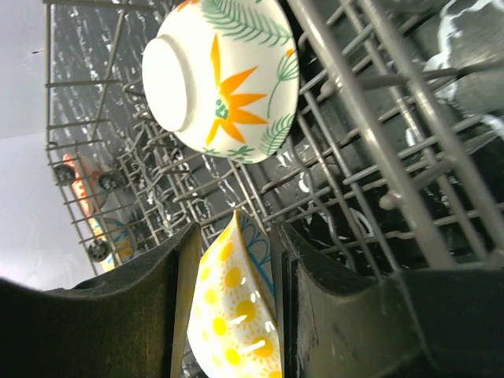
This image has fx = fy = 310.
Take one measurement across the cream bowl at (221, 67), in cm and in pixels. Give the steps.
Physical span ≈ 9.7 cm
Edges: (143, 81), (298, 81)
Span in pixels = 298 - 143 = 155 px
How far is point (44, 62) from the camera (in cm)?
65.3
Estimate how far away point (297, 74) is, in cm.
17.1
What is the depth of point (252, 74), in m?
0.163
